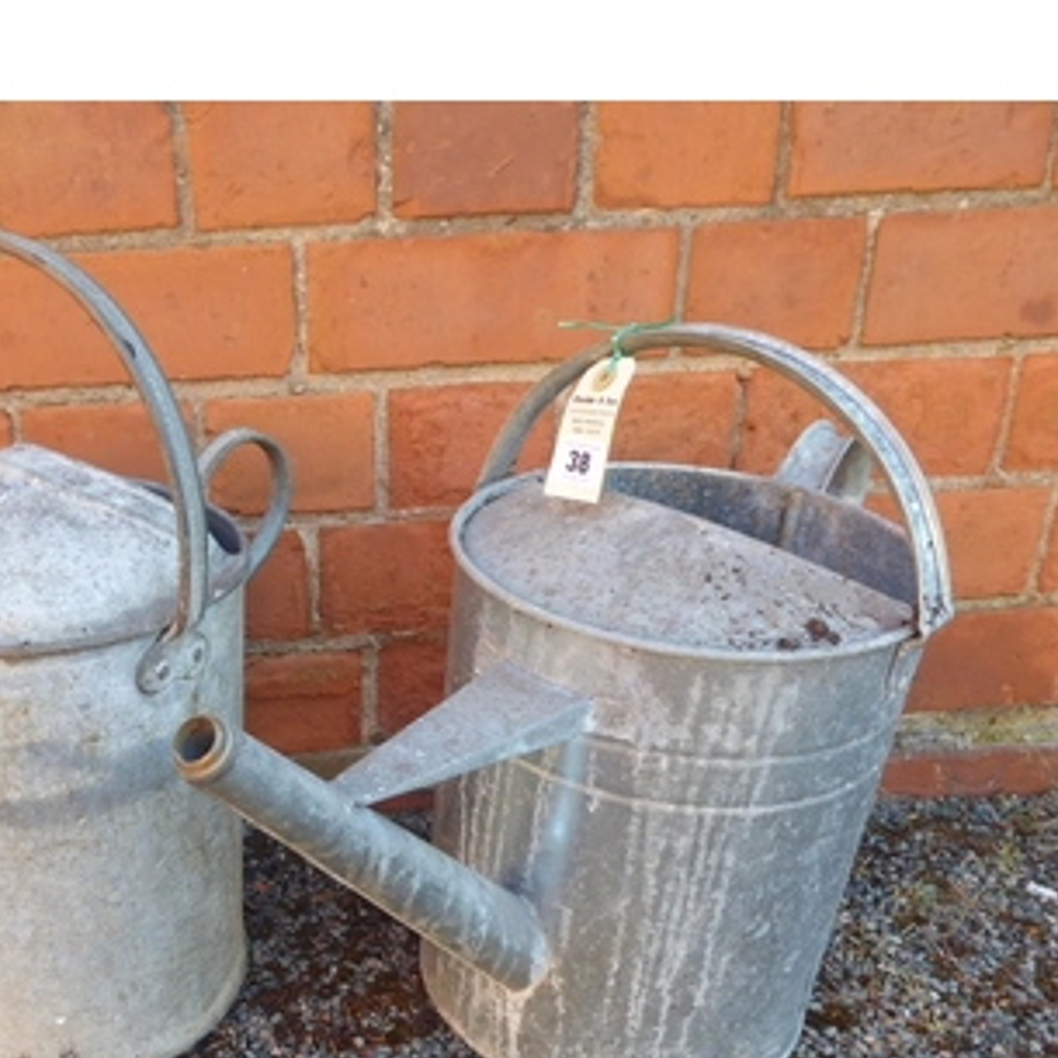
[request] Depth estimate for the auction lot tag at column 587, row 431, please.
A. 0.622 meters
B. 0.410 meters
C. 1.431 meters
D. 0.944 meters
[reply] D. 0.944 meters
